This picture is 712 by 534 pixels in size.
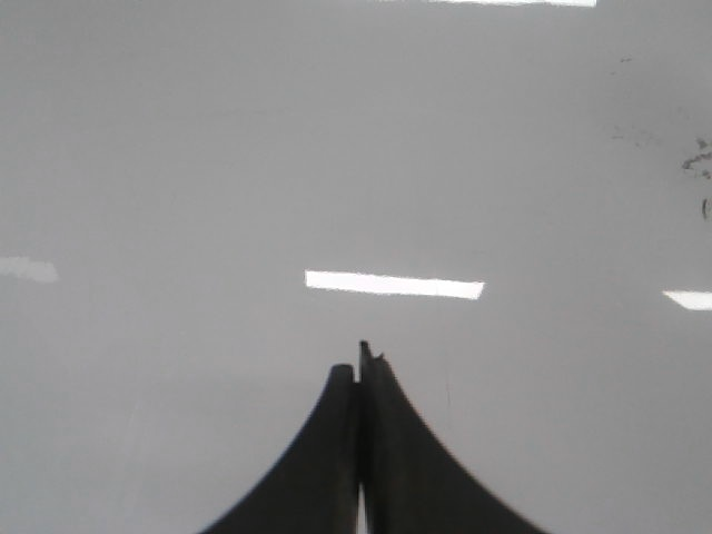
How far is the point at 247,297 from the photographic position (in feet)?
1.194

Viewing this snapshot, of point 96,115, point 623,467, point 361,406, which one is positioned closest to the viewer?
point 361,406

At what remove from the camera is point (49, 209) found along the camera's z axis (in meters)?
0.375

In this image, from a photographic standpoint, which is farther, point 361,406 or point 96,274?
point 96,274

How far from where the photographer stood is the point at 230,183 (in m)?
0.378

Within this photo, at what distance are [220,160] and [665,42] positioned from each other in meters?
0.326

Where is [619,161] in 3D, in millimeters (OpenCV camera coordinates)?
(183, -63, 379)

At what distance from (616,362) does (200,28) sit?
36.6 cm

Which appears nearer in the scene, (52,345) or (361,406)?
(361,406)

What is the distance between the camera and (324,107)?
1.270 feet

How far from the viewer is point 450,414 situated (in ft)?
1.157

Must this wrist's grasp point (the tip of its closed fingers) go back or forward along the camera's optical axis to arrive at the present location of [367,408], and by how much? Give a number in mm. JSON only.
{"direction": "back", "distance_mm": 24}

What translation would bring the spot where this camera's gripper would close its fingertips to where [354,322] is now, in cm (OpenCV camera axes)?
(-0.2, 1.3, 24.5)

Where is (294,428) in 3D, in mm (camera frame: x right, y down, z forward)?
(-38, 112, 352)

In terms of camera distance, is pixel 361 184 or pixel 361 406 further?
pixel 361 184

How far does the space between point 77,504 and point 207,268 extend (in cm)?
16.7

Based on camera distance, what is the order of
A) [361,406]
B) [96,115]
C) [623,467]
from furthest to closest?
[96,115], [623,467], [361,406]

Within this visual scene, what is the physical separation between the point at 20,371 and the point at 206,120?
20.5cm

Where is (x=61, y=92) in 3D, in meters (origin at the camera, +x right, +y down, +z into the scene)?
(-0.205, -0.114, 0.390)

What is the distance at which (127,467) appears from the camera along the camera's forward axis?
1.146 feet

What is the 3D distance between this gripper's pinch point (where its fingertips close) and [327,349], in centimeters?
24.5

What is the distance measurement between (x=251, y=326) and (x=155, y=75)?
0.630 ft

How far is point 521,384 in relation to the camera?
35.5cm

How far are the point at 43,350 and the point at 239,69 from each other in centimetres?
23.1

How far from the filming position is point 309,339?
1.181 ft

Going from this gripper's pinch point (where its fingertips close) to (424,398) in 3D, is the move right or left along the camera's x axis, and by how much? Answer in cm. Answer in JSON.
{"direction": "right", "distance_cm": 4.3}

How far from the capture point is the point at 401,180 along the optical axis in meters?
0.377
